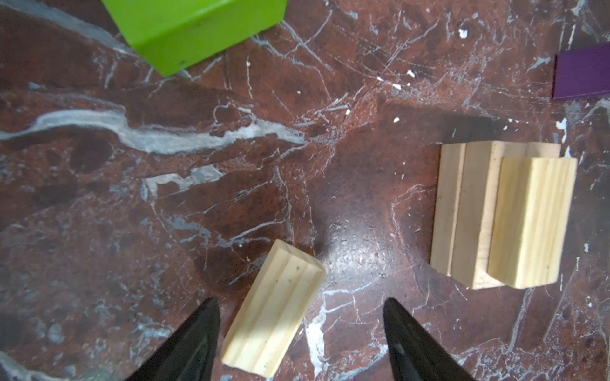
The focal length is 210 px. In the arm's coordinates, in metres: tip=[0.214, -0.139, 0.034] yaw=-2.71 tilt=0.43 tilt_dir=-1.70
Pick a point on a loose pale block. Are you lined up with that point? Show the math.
Loose pale block: pixel (274, 310)
Spot straight below the gripper: (295, 294)
Offset right in the image ≈ -0.011 m
Offset up in the image ≈ -0.006 m
Image right, in the arm's axes = (cos(yaw), sin(yaw)) = (cos(-2.71), sin(-2.71)) = (-0.908, -0.418)
Image up, in the arm's axes = (-sin(yaw), cos(yaw)) = (0.418, -0.908)
Move = offset right · image right + offset up · image up = -0.011 · (-0.908, -0.418) + (-0.006) · (0.418, -0.908) = (0.007, 0.010) m
Goal = tip + move = (0.214, -0.139) + (0.007, 0.010) = (0.221, -0.129) m
Distance to move = √(0.007² + 0.010²) = 0.012 m
Lined up (within 0.02 m)? 0.012 < 0.02, so yes
